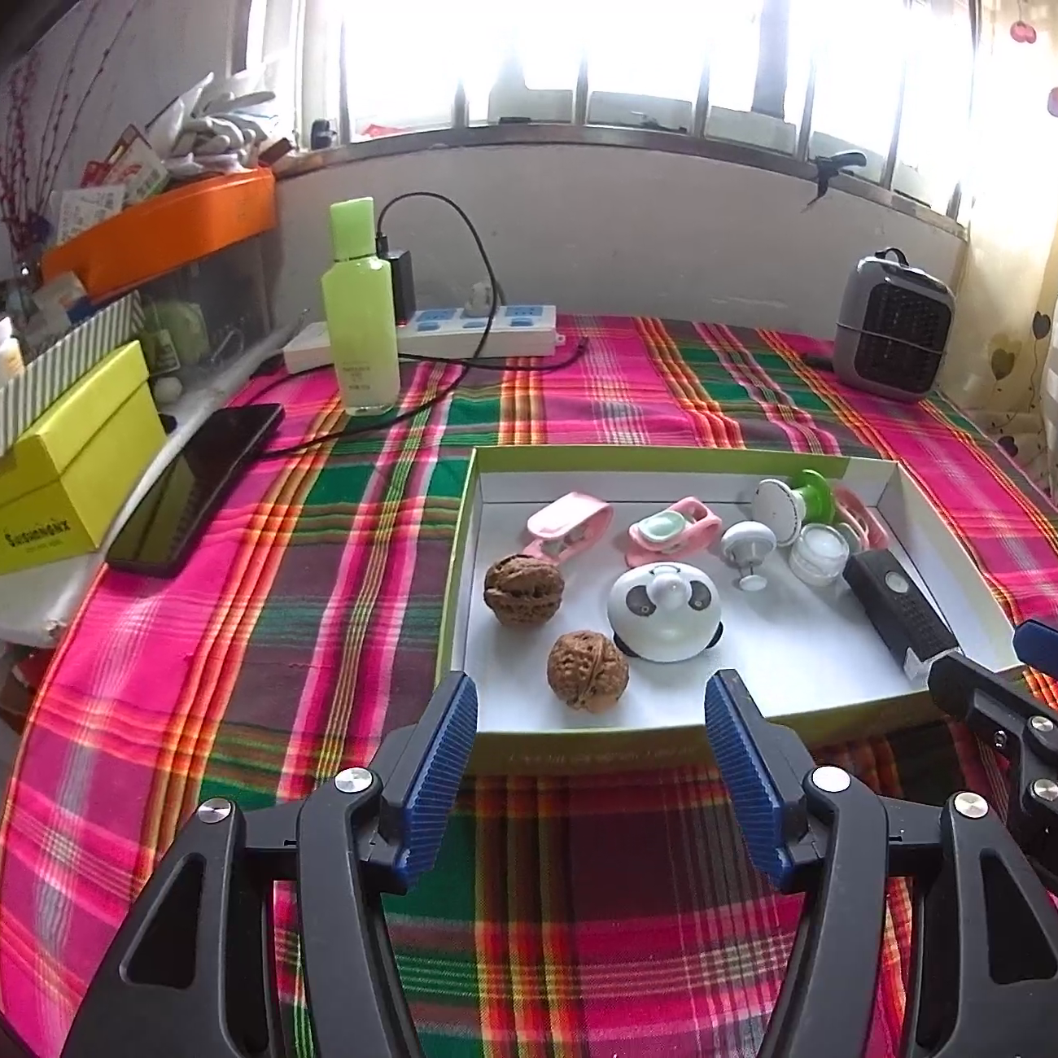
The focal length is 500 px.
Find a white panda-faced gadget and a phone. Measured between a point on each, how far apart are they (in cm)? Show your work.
White panda-faced gadget: pixel (664, 613), depth: about 18.9 cm
Phone: pixel (196, 489), depth: about 24.1 cm
Difference across the image: about 28.2 cm
Depth difference = 24.1 - 18.9 = 5.2 cm
Distance = sqrt(difference across the image^2 + depth difference^2) = sqrt(28.2^2 + 5.2^2) = 28.7 cm
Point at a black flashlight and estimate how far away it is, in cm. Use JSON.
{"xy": [900, 611], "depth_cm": 18.9}
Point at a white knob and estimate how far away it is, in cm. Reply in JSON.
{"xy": [747, 544], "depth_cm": 22.1}
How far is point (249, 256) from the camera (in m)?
0.398
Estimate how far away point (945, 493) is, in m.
0.302
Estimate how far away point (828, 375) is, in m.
0.440
